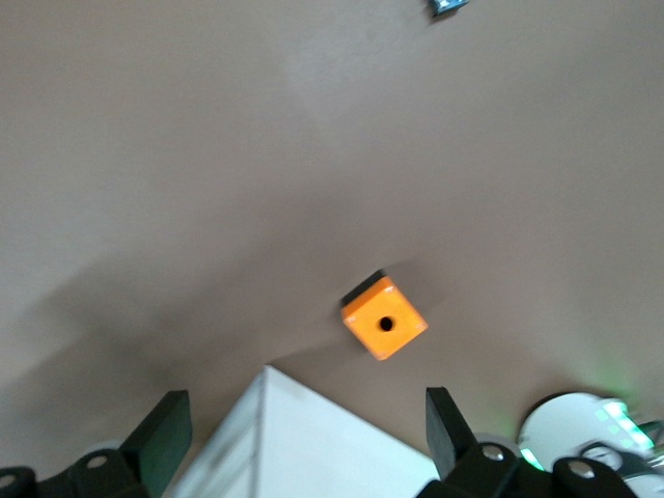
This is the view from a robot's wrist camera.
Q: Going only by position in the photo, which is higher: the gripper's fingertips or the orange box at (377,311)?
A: the orange box at (377,311)
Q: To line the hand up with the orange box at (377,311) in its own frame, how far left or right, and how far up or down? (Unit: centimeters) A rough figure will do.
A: right 7 cm, down 5 cm
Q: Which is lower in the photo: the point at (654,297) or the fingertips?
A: the fingertips
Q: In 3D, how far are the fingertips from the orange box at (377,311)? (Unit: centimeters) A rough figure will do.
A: 33 cm
